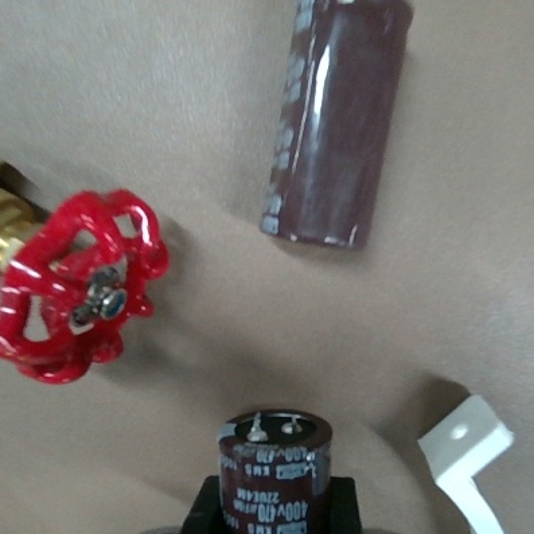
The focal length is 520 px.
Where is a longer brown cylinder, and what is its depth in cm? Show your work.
Location: (334, 121)
Edge pixels: (281, 109), (389, 127)
Apparent span = √((389 - 281)² + (127 - 109)²) = 109 px
Actual span ≈ 2.7 cm
Distance = focal length × actual span / apparent span = 520 × 2.7 / 109 = 12.9 cm
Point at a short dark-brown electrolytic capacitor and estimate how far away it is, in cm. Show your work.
Location: (276, 505)
Edge pixels: (222, 511), (328, 511)
Apparent span = 328 - 222 = 106 px
Actual span ≈ 2.9 cm
Distance = focal length × actual span / apparent span = 520 × 2.9 / 106 = 14.2 cm
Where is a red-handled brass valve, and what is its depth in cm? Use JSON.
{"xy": [78, 289], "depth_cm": 11.3}
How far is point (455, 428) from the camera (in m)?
0.161
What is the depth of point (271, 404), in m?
0.167
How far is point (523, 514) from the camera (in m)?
0.180
